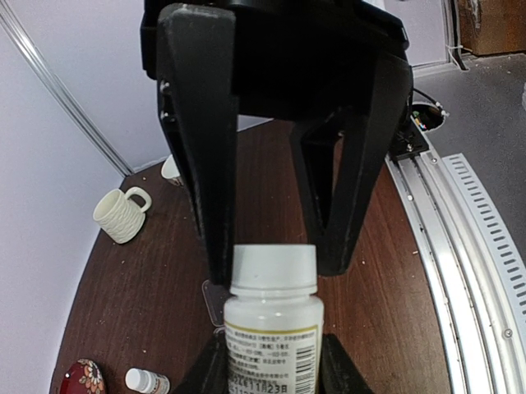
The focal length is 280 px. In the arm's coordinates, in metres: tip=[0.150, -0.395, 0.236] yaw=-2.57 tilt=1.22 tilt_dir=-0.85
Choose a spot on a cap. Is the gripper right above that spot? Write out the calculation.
Cap: pixel (265, 270)
Where the gripper would land: (273, 348)
Error right in the picture ~ 0.012 m (measured parallel to the ground, though from here the point appears left of the landing spot)
Error up in the picture ~ 0.014 m
Picture right, in the arm's axes = (cos(yaw), sin(yaw)) = (cos(-2.57), sin(-2.57)) = (-0.841, -0.541)
Picture up, in the arm's axes = (-sin(yaw), cos(yaw)) = (0.541, -0.841)
Move = error right * picture right + error up * picture up = 0.012 * (-0.841, -0.541) + 0.014 * (0.541, -0.841) = (-0.003, -0.018) m
New position = tip + move = (0.150, -0.395) + (-0.003, -0.018) = (0.147, -0.413) m
Distance to move = sqrt((-0.003)**2 + (-0.018)**2) = 0.018 m
Lined up (within 0.02 m)? 0.018 < 0.02, so yes
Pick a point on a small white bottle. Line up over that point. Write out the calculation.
Small white bottle: pixel (146, 382)
Where the gripper would land: (273, 348)
Error right in the picture ~ -0.246 m
Error up in the picture ~ 0.005 m (measured parallel to the ground, though from here the point appears below the landing spot)
Picture right, in the arm's axes = (cos(yaw), sin(yaw)) = (cos(-2.57), sin(-2.57)) = (-0.841, -0.541)
Picture up, in the arm's axes = (-sin(yaw), cos(yaw)) = (0.541, -0.841)
Move = error right * picture right + error up * picture up = -0.246 * (-0.841, -0.541) + 0.005 * (0.541, -0.841) = (0.210, 0.129) m
New position = tip + move = (0.150, -0.395) + (0.210, 0.129) = (0.360, -0.266) m
Distance to move = sqrt(0.210**2 + 0.129**2) = 0.246 m
Lined up before moving (within 0.02 m)? 0.246 >= 0.02, so no
